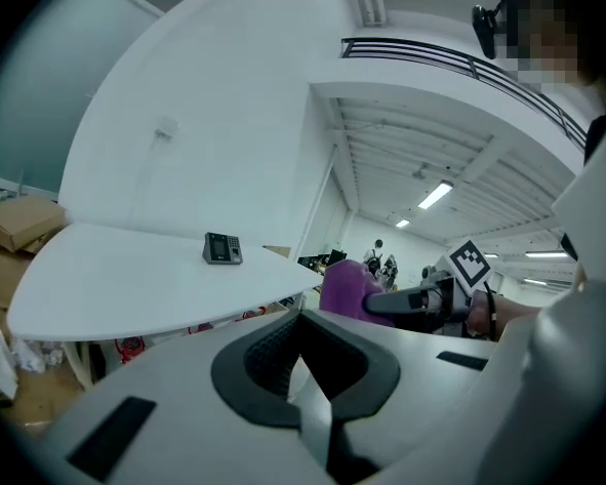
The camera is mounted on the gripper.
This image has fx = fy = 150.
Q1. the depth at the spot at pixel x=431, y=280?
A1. Roughly 206mm from the viewpoint.

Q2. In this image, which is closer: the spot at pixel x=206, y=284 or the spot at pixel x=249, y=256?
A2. The spot at pixel x=206, y=284 is nearer the lens.

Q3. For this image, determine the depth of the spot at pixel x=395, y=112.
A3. It's about 1322mm away.

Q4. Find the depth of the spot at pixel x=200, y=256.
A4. Roughly 566mm.

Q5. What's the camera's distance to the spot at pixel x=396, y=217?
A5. Looks like 4387mm.

